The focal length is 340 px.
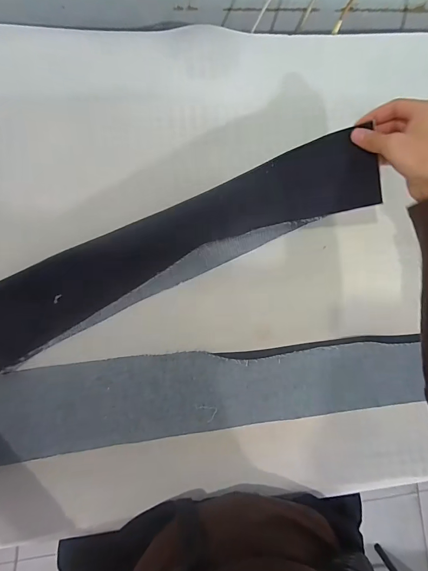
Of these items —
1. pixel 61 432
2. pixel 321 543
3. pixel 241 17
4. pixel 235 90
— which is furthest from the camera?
pixel 241 17

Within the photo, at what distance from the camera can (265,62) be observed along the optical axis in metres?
0.558

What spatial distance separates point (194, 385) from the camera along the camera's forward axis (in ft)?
1.729

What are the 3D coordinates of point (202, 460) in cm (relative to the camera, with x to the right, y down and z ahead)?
(-1.9, 27.3, 55.1)

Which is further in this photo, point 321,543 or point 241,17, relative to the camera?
point 241,17

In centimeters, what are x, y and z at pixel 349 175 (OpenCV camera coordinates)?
(18.5, -15.2, 46.8)

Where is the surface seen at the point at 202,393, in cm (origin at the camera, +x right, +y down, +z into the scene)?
(-1.8, 16.2, 52.8)

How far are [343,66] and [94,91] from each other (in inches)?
16.62

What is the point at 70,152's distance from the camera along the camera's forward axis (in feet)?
1.673

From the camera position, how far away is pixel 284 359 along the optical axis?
551 millimetres

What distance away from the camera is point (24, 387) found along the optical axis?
1.625 ft

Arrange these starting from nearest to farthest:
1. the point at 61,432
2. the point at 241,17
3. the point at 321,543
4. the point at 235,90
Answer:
the point at 321,543
the point at 61,432
the point at 235,90
the point at 241,17

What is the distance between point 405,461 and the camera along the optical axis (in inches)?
22.24

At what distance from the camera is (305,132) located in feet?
1.902

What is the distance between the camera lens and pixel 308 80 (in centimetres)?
57.1

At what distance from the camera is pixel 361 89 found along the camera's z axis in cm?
59.2

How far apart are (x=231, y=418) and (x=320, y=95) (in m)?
0.552

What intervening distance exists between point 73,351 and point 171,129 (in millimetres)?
380

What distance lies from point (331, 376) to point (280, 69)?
0.512m

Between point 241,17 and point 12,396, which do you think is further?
point 241,17

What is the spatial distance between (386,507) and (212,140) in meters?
1.512

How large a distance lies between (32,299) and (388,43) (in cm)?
72.9
